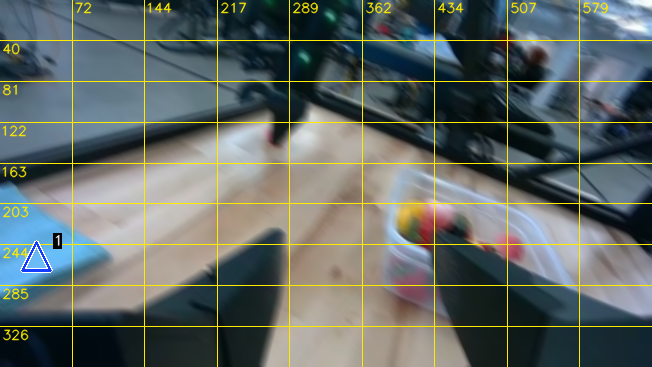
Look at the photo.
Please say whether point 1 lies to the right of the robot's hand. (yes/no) No
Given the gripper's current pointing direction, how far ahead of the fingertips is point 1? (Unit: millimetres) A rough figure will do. 110mm
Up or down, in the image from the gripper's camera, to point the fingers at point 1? Down
